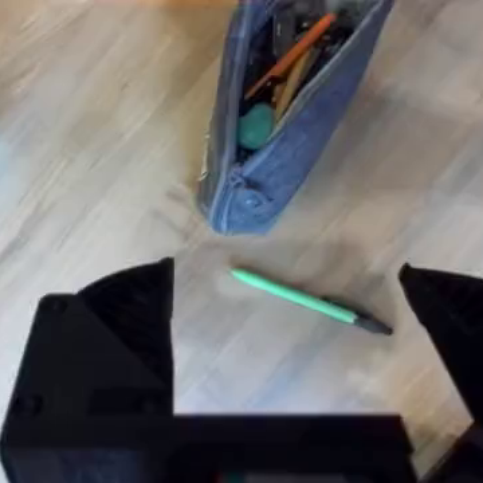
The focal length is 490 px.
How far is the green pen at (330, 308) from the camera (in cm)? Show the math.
Actual span ≈ 15.0 cm
Edges: (229, 272), (392, 331)
Span in the image = √((392 − 229)² + (331 − 272)²) = 173 px
Depth = focal length × actual span ÷ span in the image = 490 × 15.0 ÷ 173 = 42.5 cm
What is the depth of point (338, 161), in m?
0.448
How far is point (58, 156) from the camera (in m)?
0.492
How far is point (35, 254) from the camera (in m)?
0.489
